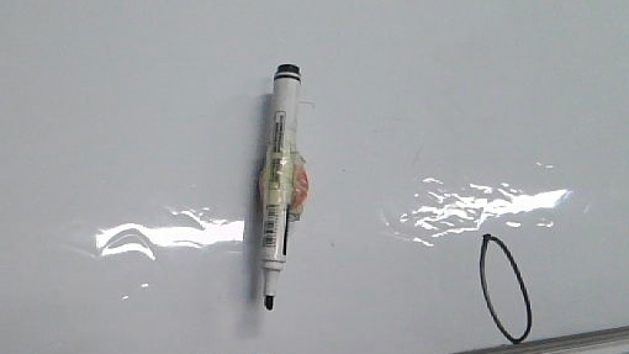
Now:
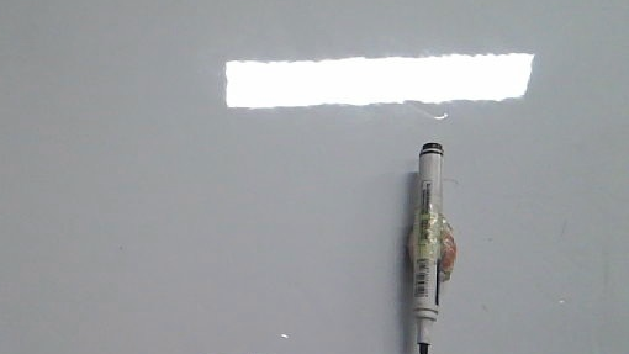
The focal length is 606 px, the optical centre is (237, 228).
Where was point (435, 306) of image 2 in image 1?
[282, 256]
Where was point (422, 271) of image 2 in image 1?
[271, 219]
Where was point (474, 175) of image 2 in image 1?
[332, 97]
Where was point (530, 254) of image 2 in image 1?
[382, 185]
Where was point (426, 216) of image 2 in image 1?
[277, 155]
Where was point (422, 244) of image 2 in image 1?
[272, 188]
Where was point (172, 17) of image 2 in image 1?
out of view
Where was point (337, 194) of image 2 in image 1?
[181, 122]
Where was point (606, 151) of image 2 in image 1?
[467, 67]
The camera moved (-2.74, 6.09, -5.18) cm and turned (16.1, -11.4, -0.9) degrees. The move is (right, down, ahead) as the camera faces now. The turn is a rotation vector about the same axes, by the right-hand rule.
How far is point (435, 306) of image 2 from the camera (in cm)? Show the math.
In image 1: (282, 256)
Lens distortion: small
Without the rotation = (282, 256) rotated by (-16.1, 11.4, 0.9) degrees = (412, 440)
Parallax in y = 440 - 306 = 134 px
Pixels from centre = 440 - 228 = 212 px
Depth = (focal length * move down - pixels from centre * move ahead) / parallax = (606 * 6.09 - 212 * (-5.18)) / 134 = (3690.54 - (-1098.16)) / 134 = 4788.7 / 134 = 35.7 cm
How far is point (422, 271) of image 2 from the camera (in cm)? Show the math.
In image 1: (271, 219)
Lens distortion: small
Without the rotation = (271, 219) rotated by (-16.1, 11.4, 0.9) degrees = (398, 398)
Parallax in y = 398 - 271 = 127 px
Pixels from centre = 398 - 228 = 170 px
Depth = (focal length * move down - pixels from centre * move ahead) / parallax = (606 * 6.09 - 170 * (-5.18)) / 127 = (3690.54 - (-880.6)) / 127 = 4571.14 / 127 = 36.0 cm
